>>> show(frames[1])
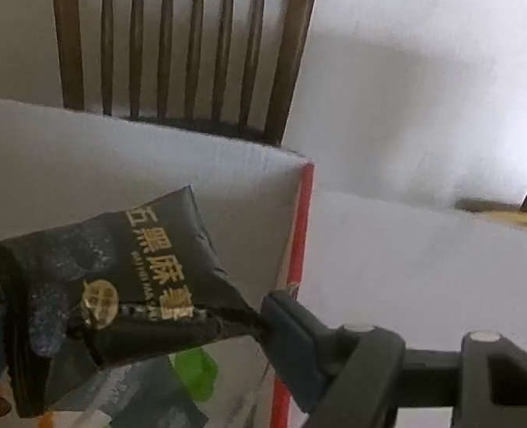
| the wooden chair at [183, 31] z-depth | 1017 mm. |
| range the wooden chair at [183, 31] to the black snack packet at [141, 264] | 956 mm. |
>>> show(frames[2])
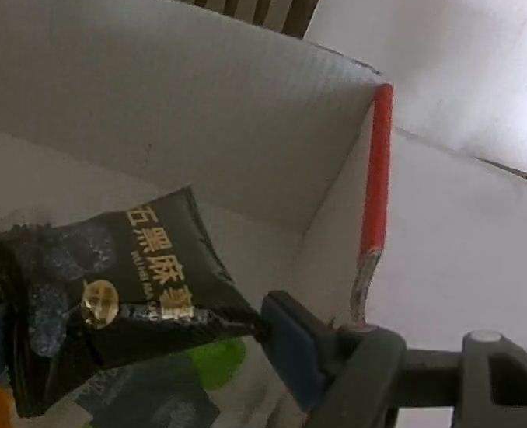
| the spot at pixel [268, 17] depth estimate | 986 mm. |
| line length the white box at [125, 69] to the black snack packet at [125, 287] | 157 mm. |
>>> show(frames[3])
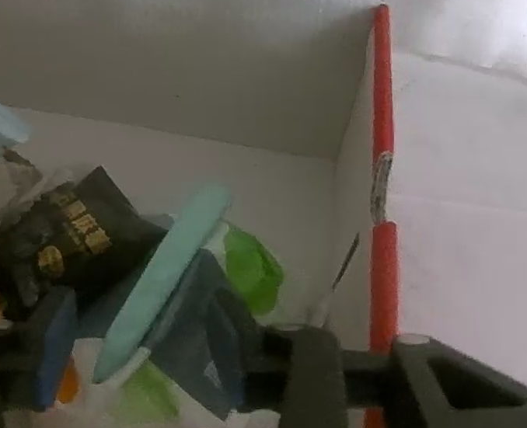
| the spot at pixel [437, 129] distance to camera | 356 mm. |
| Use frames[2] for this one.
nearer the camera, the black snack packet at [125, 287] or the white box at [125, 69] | The black snack packet. |
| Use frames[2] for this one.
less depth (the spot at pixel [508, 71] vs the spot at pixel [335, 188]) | The spot at pixel [335, 188]. |
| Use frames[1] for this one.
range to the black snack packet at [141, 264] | 133 mm. |
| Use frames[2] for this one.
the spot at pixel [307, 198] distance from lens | 295 mm. |
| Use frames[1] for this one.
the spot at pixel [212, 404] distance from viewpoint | 283 mm. |
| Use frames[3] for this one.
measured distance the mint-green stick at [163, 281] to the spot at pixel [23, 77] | 173 mm. |
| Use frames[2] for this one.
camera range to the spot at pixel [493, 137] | 1196 mm. |
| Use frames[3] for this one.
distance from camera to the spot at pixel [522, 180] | 341 mm. |
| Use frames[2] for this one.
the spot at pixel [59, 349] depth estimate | 120 mm. |
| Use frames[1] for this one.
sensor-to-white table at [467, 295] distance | 419 mm. |
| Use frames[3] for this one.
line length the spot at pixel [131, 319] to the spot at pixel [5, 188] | 81 mm. |
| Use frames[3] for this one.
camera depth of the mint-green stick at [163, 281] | 199 mm. |
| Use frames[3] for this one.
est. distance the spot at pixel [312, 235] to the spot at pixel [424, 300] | 67 mm. |
